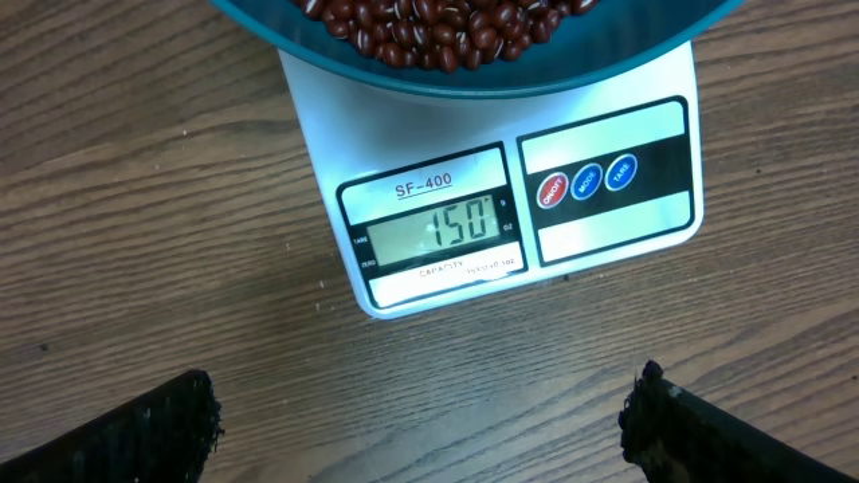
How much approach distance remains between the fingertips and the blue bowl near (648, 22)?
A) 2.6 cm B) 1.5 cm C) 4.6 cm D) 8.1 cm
C
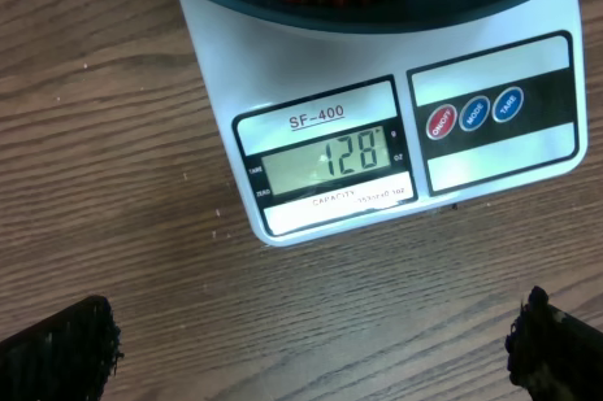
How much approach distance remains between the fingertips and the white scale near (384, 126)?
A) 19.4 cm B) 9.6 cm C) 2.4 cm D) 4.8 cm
B
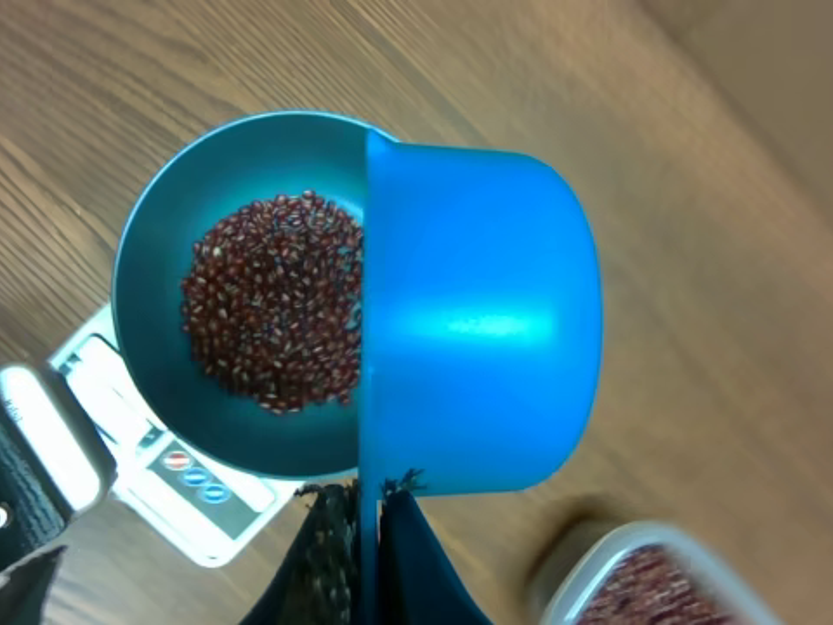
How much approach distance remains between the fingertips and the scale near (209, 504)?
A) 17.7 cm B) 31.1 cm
A
